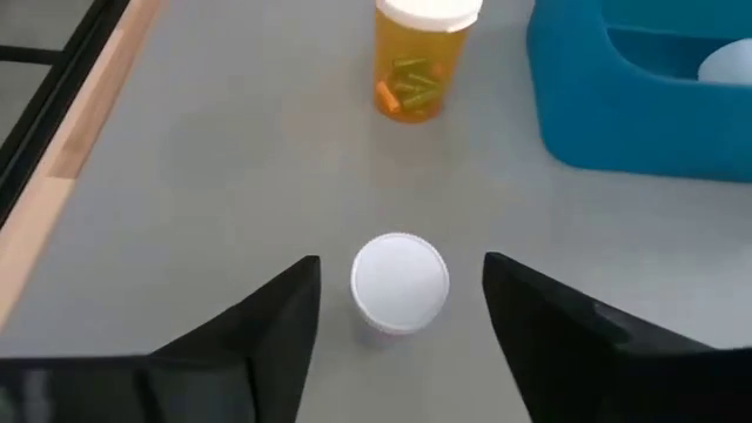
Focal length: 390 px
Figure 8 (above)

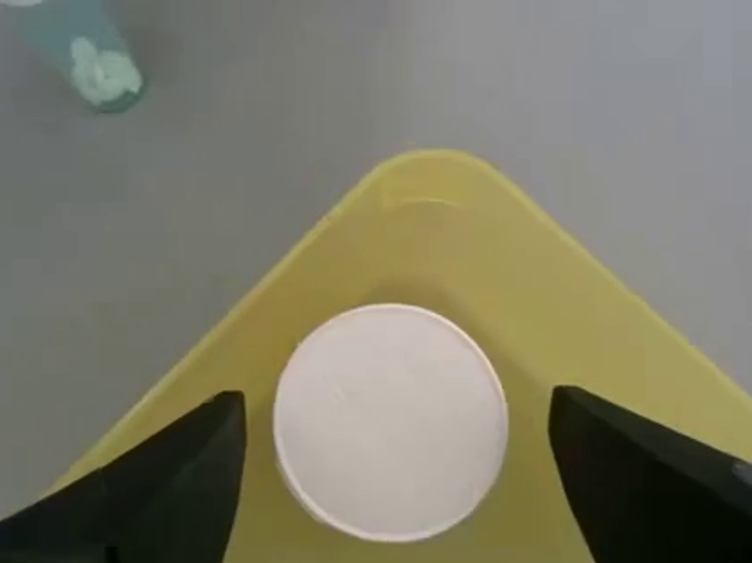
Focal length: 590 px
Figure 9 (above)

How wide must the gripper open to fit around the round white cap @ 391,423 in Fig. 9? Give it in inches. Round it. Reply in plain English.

The round white cap @ 391,423 in Fig. 9 has a width of 2 inches.

